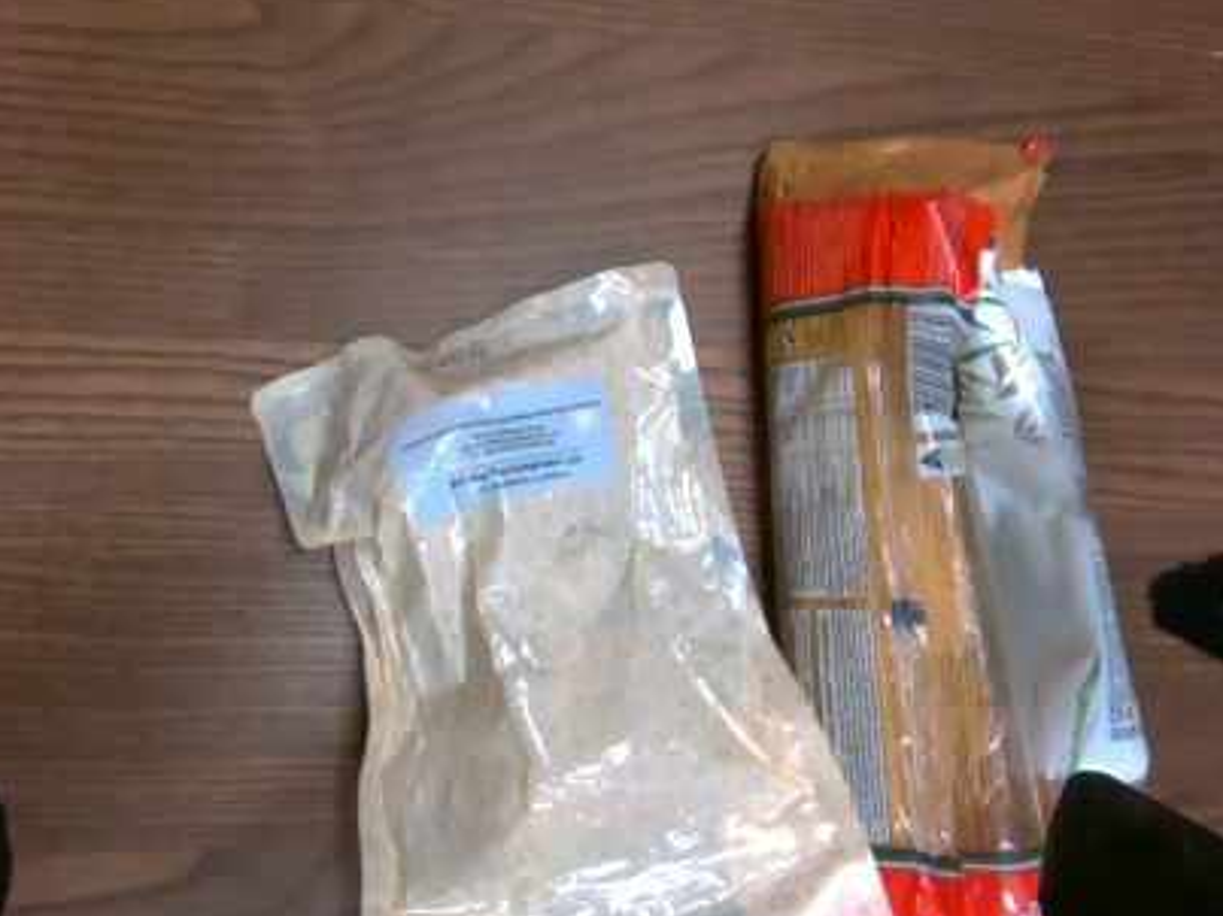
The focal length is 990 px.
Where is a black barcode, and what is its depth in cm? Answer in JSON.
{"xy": [933, 319], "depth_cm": 31.0}
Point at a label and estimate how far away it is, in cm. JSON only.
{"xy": [520, 441], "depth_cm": 30.8}
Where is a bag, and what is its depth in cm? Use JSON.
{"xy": [614, 850], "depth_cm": 29.7}
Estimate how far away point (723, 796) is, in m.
0.30
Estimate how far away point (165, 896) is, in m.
0.30
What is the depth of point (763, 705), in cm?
31.4
